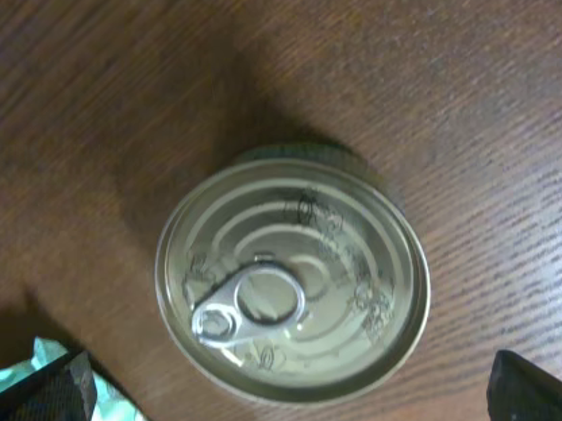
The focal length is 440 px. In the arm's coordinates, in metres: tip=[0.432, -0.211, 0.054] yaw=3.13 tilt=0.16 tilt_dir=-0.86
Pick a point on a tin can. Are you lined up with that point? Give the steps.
Tin can: at (292, 270)
Going straight down, the gripper lands at: (304, 307)
Gap right in the picture ≈ -0.003 m
Gap up in the picture ≈ 0.011 m
Picture right, in the arm's axes = (cos(yaw), sin(yaw)) = (cos(3.13), sin(3.13)) = (-1.000, 0.012)
Picture up, in the arm's axes = (-sin(yaw), cos(yaw)) = (-0.012, -1.000)
Move = gap right * picture right + gap up * picture up = -0.003 * (-1.000, 0.012) + 0.011 * (-0.012, -1.000) = (0.003, -0.011) m
Goal = tip + move = (0.432, -0.211) + (0.003, -0.011) = (0.435, -0.222) m
Length of the move = sqrt(0.003^2 + (-0.011)^2) = 0.011 m
Lined up (within 0.02 m)? 0.011 < 0.02, so yes
